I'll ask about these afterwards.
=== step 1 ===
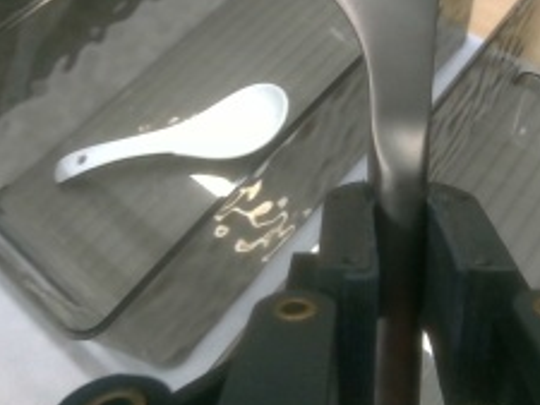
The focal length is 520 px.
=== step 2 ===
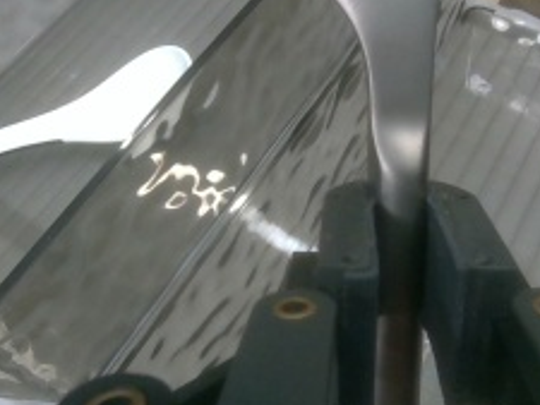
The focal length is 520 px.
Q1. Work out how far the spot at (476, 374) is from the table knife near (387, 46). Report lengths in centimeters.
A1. 5.2

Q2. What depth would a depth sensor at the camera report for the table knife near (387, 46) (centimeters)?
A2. 8.2

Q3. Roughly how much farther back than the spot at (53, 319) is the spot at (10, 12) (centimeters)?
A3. 10.5

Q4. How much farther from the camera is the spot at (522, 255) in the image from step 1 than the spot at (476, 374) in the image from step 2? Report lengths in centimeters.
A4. 16.7

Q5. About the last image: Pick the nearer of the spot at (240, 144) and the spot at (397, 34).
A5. spot at (397, 34)

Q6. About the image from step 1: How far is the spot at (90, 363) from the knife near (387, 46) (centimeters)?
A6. 22.8

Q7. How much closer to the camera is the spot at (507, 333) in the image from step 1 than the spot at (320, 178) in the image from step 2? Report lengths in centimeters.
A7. 11.7

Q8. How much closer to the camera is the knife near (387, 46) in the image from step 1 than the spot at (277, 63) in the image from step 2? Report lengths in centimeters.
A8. 12.3

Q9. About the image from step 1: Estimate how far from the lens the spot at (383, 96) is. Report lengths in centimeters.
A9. 8.2

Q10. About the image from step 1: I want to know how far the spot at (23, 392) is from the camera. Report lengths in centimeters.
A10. 26.0

